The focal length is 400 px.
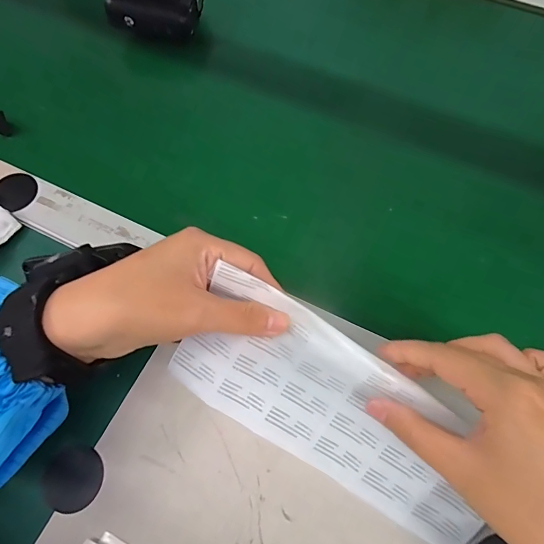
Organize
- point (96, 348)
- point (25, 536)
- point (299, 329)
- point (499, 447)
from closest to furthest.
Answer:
point (499, 447) → point (96, 348) → point (299, 329) → point (25, 536)

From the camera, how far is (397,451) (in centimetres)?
22.9

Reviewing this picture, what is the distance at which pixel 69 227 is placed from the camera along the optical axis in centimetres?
32.2

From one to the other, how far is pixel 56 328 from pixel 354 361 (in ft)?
0.49

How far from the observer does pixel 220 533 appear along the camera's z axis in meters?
0.25

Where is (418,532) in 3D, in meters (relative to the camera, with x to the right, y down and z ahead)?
(0.084, 0.149, 0.237)

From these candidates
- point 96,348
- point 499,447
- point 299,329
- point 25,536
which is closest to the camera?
point 499,447

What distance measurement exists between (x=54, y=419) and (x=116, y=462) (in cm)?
5.3

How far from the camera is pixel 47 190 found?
335 millimetres

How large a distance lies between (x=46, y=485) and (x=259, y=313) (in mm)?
182

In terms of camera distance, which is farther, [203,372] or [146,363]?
[146,363]

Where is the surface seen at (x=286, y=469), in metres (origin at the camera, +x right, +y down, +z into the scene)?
(0.009, 0.125, 0.260)

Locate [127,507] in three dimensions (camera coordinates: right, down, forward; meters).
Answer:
(-0.091, 0.147, 0.255)

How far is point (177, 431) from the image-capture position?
26.9 cm

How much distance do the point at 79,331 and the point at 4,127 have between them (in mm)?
286

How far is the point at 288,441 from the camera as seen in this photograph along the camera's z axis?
0.785 feet

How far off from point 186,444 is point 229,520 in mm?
51

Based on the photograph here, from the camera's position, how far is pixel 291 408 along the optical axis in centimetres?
23.6

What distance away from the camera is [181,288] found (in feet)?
0.65

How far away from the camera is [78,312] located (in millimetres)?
189

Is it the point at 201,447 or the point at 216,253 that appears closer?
the point at 216,253

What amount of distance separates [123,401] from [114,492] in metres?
0.05

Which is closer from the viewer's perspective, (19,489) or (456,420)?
(456,420)
